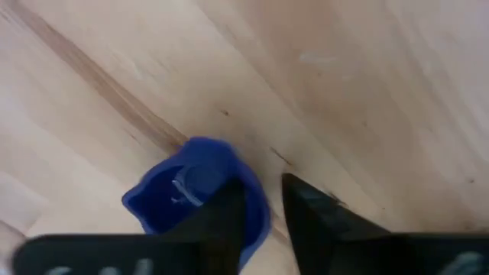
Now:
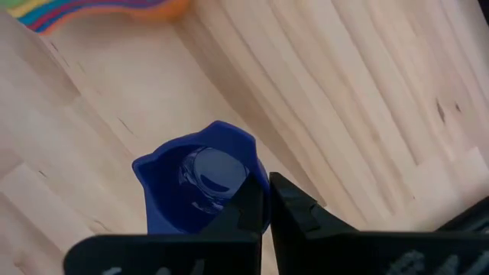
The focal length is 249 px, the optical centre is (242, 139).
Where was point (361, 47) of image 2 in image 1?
out of view
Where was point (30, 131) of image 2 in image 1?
out of view
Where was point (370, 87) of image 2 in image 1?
out of view
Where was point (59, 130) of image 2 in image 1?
out of view
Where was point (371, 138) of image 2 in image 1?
out of view
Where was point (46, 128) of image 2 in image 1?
out of view
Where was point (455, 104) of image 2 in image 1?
out of view
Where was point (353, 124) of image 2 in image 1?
out of view
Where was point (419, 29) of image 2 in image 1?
out of view
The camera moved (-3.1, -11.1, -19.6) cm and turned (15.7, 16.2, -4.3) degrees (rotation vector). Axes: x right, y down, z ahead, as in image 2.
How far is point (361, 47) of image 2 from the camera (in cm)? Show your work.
In image 1: out of view, so can't triangulate
Depth by eye ≈ 25.8 cm
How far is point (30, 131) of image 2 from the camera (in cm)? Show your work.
In image 1: out of view, so can't triangulate
Depth by eye ≈ 24.6 cm
